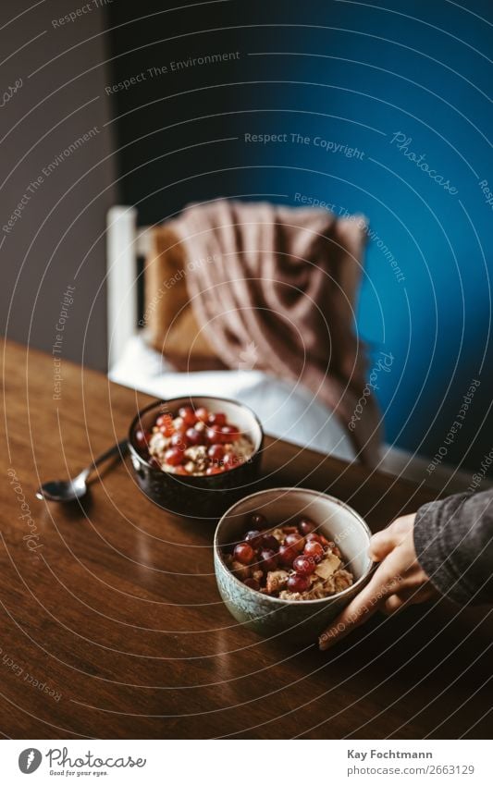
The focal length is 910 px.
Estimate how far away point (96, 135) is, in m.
1.921
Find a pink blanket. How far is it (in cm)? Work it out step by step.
Location: (284, 300)
Edges: (214, 202), (376, 459)
Apparent size = sqrt((376 - 214)^2 + (459 - 202)^2) = 304 px
Actual size: about 54.3 cm
Distance = focal length * actual size / apparent size = 910 * 54.3 / 304 = 162.5 cm
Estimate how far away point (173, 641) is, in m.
0.815
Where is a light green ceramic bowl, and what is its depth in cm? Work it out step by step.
Location: (284, 512)
Edges: (249, 627), (332, 497)
Apparent size = sqrt((332 - 249)^2 + (627 - 497)^2) = 154 px
Actual size: about 14.2 cm
Distance = focal length * actual size / apparent size = 910 * 14.2 / 154 = 83.9 cm
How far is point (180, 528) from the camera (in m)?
0.929
